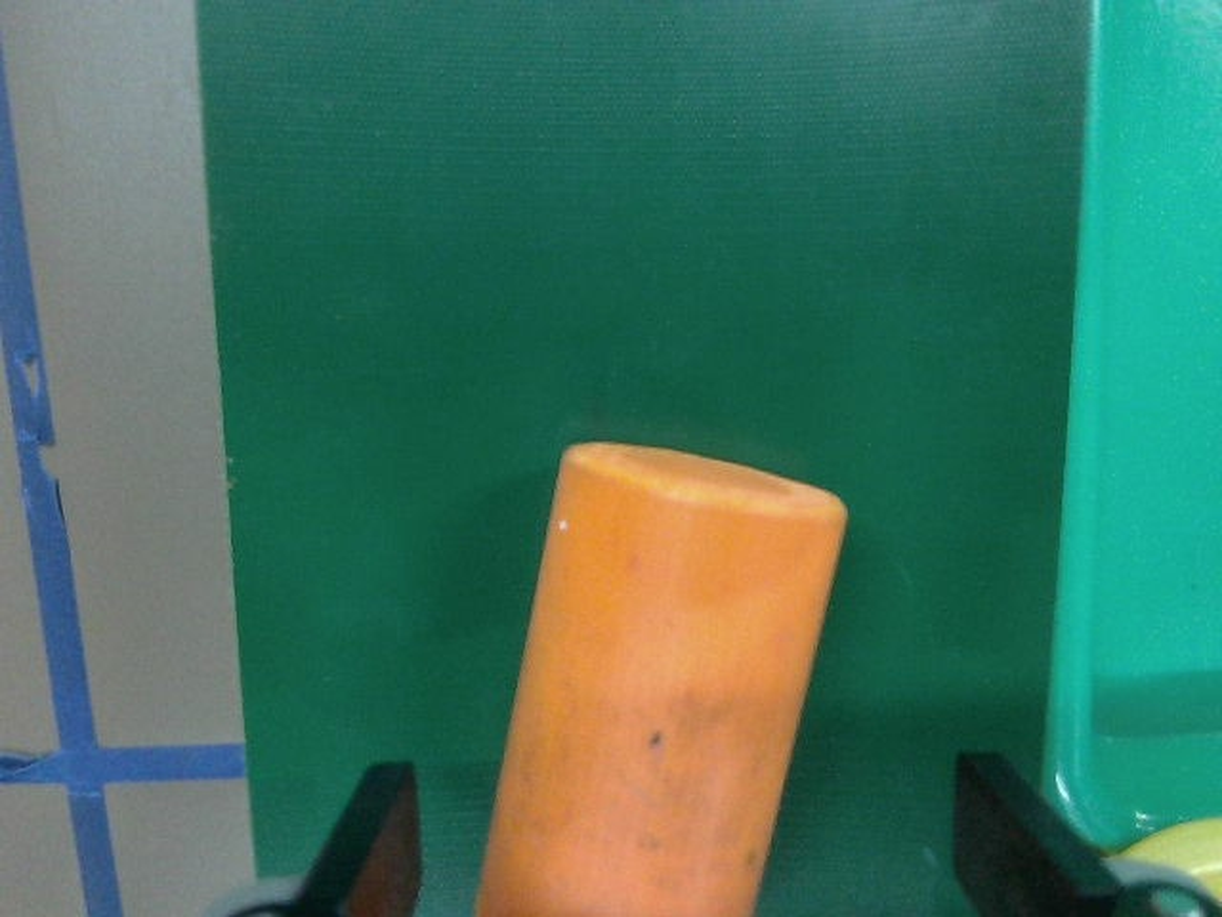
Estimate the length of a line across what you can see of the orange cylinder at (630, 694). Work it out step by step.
Actual size ≈ 4.7 cm
Edge pixels: (521, 673), (797, 727)
Size in pixels = √((797 − 521)² + (727 − 673)²) = 281 px
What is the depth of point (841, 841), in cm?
16.8
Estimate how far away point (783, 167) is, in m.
0.151
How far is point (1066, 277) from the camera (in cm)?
15.3
